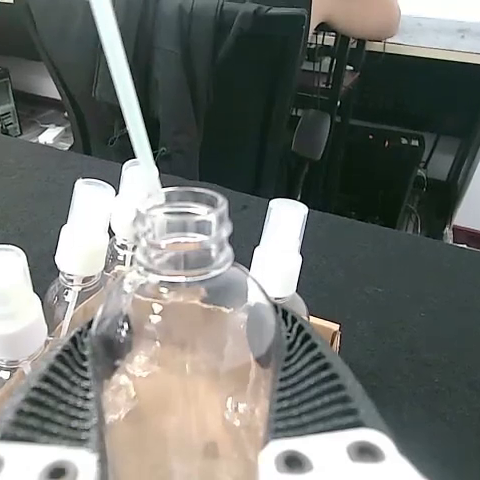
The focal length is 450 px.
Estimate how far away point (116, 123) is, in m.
0.697
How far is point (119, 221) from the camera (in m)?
0.223
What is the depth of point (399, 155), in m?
1.676
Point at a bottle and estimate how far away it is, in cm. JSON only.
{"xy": [275, 267], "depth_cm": 19.5}
